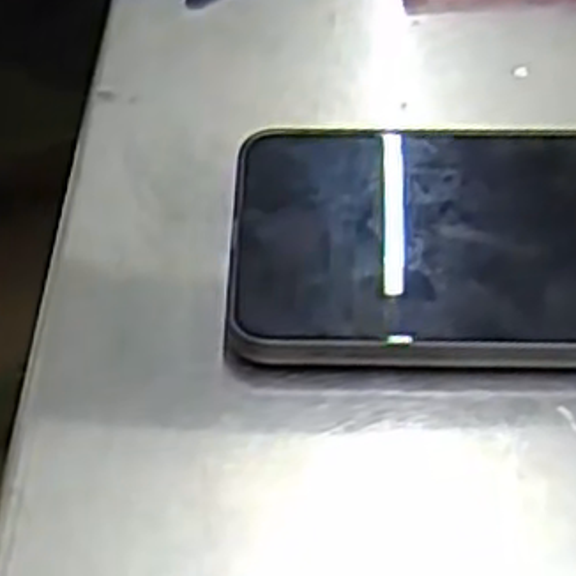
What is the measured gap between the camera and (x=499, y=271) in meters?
0.318

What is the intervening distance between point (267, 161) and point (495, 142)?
0.221ft

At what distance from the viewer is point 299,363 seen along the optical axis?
1.024 feet

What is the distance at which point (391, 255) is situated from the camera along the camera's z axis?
32.1cm

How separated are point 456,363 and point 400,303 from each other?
0.022 m

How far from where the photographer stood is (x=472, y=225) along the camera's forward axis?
33.0cm

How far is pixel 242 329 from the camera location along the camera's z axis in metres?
0.311

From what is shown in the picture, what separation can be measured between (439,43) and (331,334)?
0.141 meters

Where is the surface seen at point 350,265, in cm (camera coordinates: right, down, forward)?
(1.7, -0.6, 32.1)

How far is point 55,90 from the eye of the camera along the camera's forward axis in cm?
74.4

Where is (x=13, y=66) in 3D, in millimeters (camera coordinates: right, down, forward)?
(-173, -139, 733)

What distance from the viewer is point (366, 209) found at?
13.02 inches

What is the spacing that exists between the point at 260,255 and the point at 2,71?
0.467 meters

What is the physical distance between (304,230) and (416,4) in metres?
0.133

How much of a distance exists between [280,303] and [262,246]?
0.020 m

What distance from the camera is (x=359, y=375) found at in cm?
31.8

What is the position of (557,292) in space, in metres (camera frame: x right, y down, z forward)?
(0.071, 0.001, 0.313)

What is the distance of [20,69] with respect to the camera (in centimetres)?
73.7
